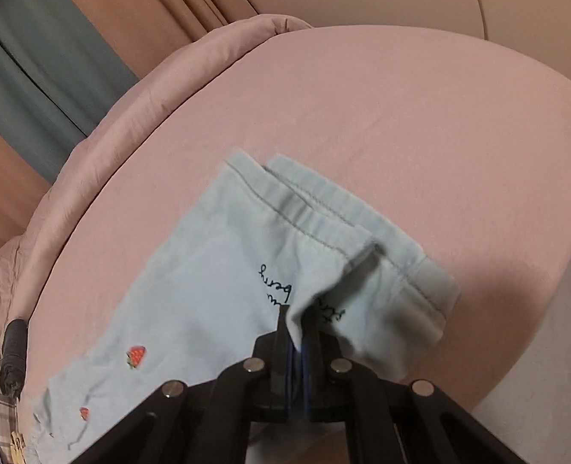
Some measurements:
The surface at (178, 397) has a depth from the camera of 0.06m.
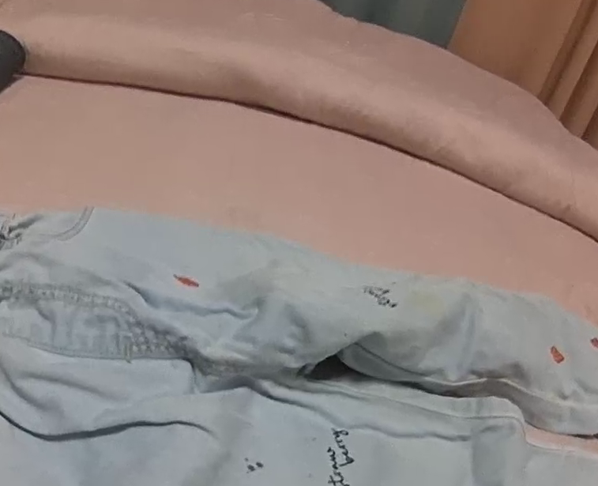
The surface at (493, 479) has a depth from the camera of 0.23m.
